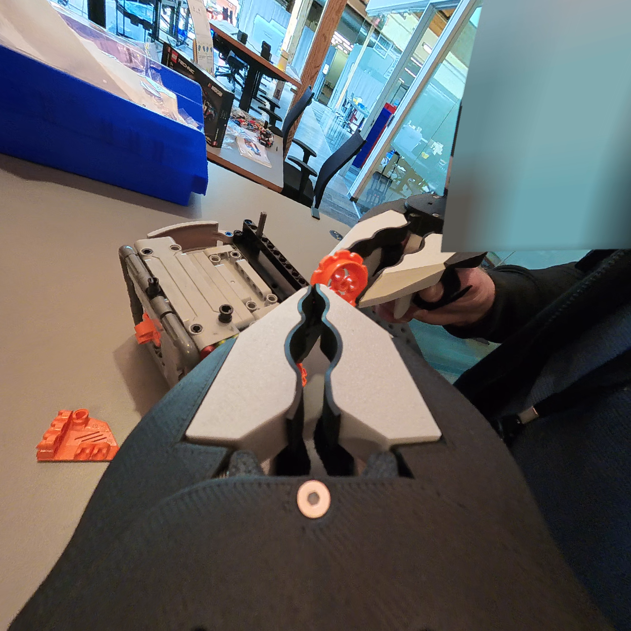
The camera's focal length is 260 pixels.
Tell me how far into the scene the point at [421, 157] sits, measured from the camera. Answer in meters. Digits only.

3.774

Tell me how far into the scene the point at [451, 267] sits, measured from the camera. Answer in meters. Digits only.

0.176

Tell me how far into the scene the point at [36, 128] sits, measured from the camera. Answer in meters. Digits only.

0.265

Tell me how far into the scene the point at [266, 182] sits, measured from the camera. Answer in meters. Digits only.

1.482

Tell me how far into the scene the point at [147, 182] sits, measured from the camera. Answer in meters. Digits only.

0.331

Tell me how far into the scene the point at [21, 525] sits, measured from the camera. Answer in meters. Digits only.

0.132

the depth at the point at [532, 264] (meters)? Digits only.

2.438

Measure the point at [266, 182] to the point at [532, 264], straight line. Answer in meters. Digits only.

2.484

